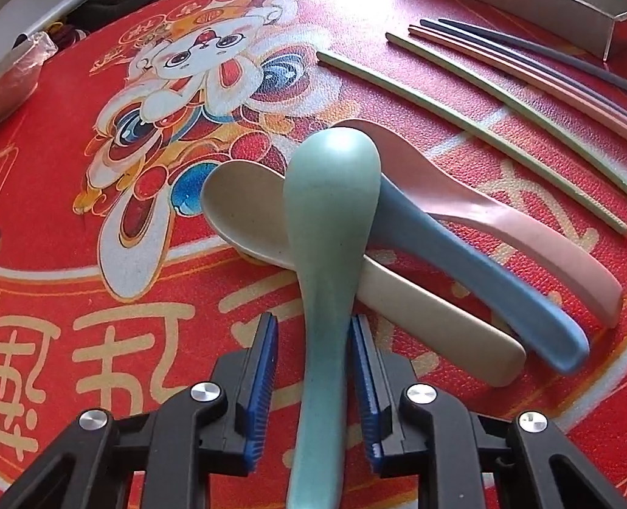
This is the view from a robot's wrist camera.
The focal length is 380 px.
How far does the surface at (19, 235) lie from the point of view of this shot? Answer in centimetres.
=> approximately 21.8 cm
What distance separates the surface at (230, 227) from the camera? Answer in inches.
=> approximately 6.2 in
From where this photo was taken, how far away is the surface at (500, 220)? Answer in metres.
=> approximately 0.123 m
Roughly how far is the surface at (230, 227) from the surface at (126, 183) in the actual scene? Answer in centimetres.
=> approximately 10.5 cm
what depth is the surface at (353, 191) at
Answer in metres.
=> approximately 0.122 m
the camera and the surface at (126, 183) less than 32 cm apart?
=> yes
